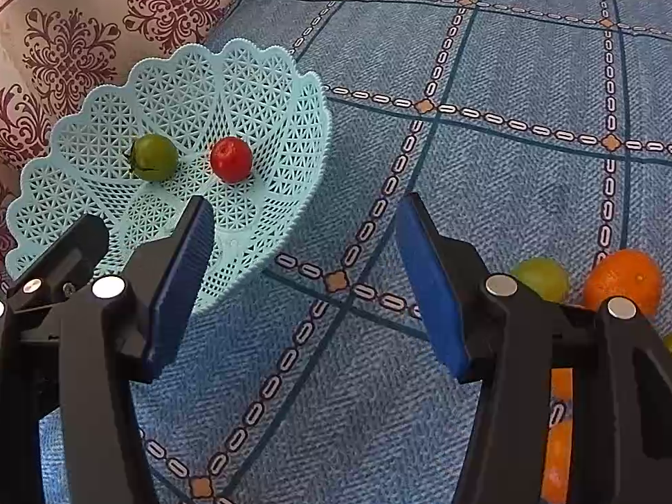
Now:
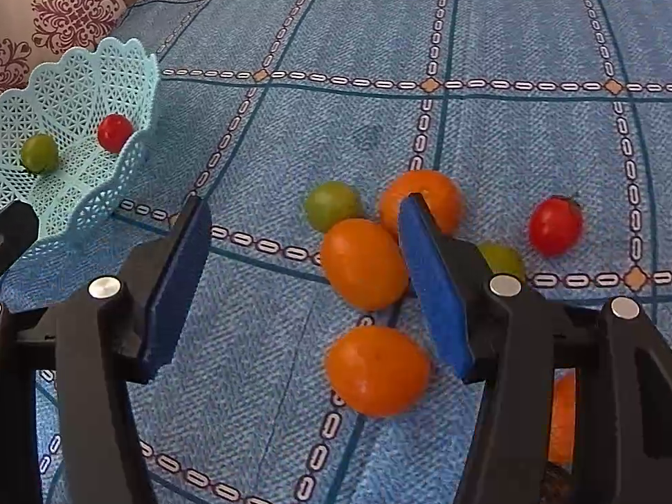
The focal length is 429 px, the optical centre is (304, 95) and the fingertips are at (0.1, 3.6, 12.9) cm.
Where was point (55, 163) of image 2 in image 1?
[161, 183]
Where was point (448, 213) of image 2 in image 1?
[655, 299]
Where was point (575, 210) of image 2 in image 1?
out of view
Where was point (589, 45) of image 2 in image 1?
out of view
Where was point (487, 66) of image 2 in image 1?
[663, 127]
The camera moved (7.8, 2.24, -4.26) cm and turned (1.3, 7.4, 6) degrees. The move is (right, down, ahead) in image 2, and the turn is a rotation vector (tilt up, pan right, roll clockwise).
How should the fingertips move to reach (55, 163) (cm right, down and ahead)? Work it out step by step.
Same point in image 1: (161, 183)
Lens distortion: too large to triangulate
Depth ≈ 30.1 cm
Right of the camera ≈ -20.2 cm
Down from the camera ≈ 5.6 cm
From the fingertips = (right, down, depth) - fingertips = (-20.2, 5.6, 30.1) - (0.1, 3.6, 12.9) = (-20.3, 2.0, 17.2) cm
Is that point where the fingertips would close? no
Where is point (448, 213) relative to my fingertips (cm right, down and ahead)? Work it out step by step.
Same point in image 1: (655, 299)
Lens distortion: too large to triangulate
Depth ≈ 18.1 cm
Right of the camera ≈ 6.5 cm
Down from the camera ≈ 5.4 cm
From the fingertips = (right, down, depth) - fingertips = (6.5, 5.4, 18.1) - (0.1, 3.6, 12.9) = (6.4, 1.8, 5.2) cm
Is that point where the fingertips would close? no
